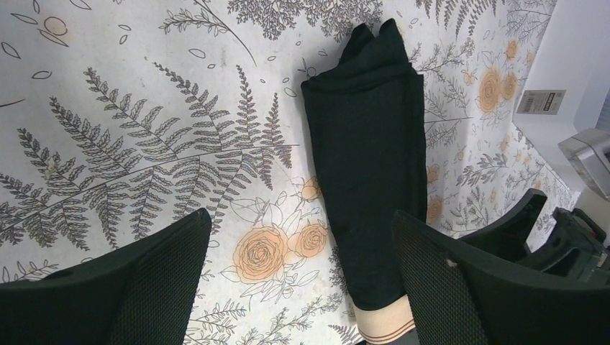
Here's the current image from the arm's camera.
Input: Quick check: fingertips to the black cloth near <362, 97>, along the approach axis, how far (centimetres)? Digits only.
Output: 8.4
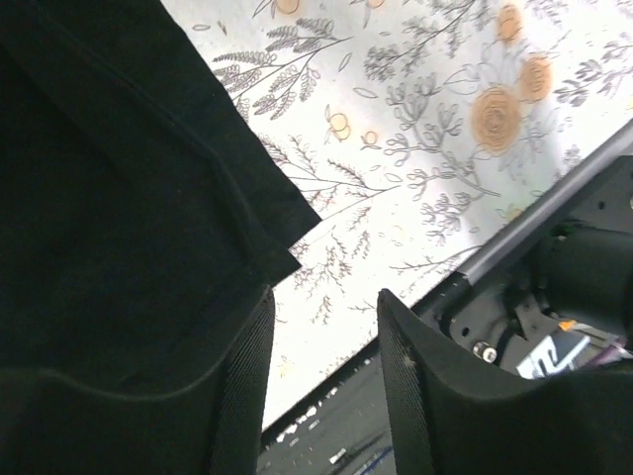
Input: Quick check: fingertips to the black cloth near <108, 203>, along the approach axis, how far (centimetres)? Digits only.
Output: 4.2
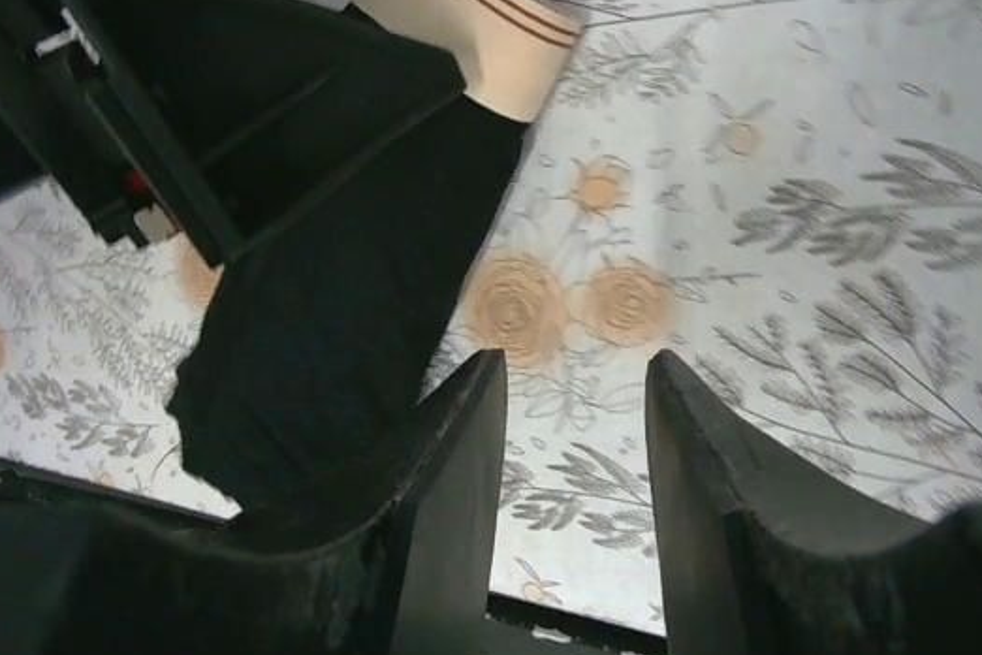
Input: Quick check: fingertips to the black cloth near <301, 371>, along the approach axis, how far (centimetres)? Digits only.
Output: 9.4
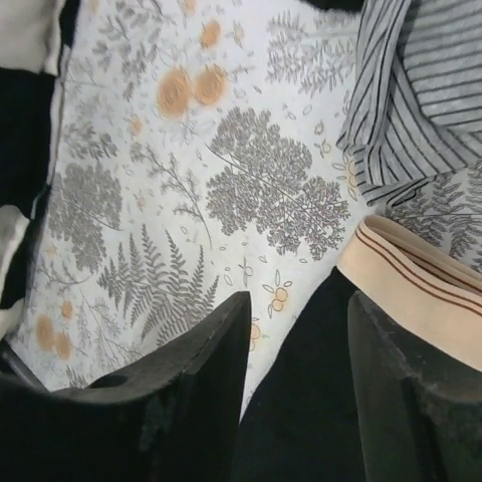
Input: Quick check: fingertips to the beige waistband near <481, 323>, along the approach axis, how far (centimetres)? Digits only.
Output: 2.1
